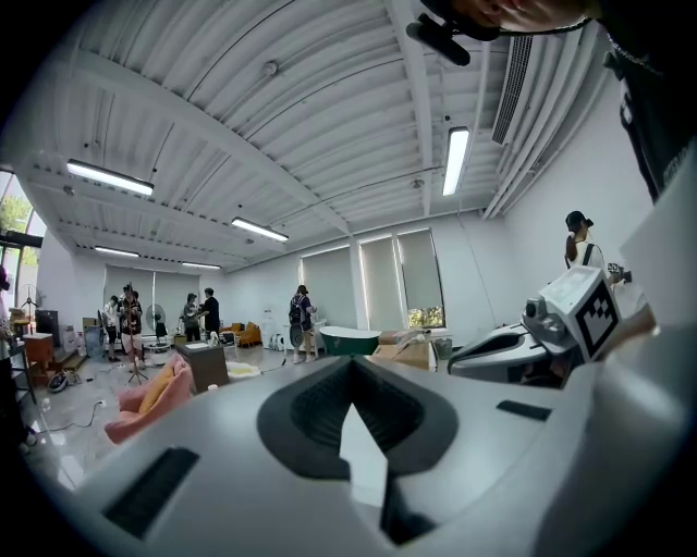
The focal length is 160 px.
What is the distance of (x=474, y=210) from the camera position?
2854 millimetres

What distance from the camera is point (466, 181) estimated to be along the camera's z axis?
2134 mm

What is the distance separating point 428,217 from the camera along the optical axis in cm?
302.8

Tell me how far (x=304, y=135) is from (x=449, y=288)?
11.359 ft

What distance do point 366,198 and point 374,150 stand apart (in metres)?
1.051

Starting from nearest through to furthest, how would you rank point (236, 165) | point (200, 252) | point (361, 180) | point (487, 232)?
point (236, 165) → point (361, 180) → point (487, 232) → point (200, 252)

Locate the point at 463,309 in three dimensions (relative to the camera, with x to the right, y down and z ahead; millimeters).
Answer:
(2276, 644, 2877)

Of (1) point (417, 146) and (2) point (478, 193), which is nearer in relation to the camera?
(1) point (417, 146)

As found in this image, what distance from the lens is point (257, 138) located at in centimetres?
127.4

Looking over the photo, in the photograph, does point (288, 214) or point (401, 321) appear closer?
point (288, 214)

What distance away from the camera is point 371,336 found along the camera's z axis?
2.881 meters

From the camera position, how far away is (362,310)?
372.9 centimetres

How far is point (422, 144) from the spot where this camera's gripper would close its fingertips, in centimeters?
207.6

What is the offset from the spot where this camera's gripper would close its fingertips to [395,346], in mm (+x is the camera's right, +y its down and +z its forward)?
(702, 1009, 2251)

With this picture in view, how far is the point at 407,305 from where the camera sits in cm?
345.8

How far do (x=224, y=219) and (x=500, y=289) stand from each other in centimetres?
550.9

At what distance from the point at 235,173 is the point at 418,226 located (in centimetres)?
346.7

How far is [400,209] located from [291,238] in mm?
2741

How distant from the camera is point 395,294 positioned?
355.5 centimetres

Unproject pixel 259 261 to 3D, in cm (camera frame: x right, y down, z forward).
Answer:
(-287.6, -50.8, 487.3)

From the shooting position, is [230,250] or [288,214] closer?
[288,214]

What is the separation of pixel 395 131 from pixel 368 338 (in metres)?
3.046

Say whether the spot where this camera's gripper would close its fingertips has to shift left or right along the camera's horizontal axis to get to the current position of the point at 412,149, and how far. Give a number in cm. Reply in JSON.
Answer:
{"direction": "right", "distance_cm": 75.6}

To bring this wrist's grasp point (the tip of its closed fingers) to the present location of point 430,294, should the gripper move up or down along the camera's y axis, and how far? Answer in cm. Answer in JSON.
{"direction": "down", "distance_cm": 30.5}

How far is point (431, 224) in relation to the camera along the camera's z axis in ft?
10.703

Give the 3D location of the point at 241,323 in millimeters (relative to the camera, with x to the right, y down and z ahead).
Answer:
(-3933, 1686, 5231)

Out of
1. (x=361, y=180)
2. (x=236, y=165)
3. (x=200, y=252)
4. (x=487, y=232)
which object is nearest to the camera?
(x=236, y=165)
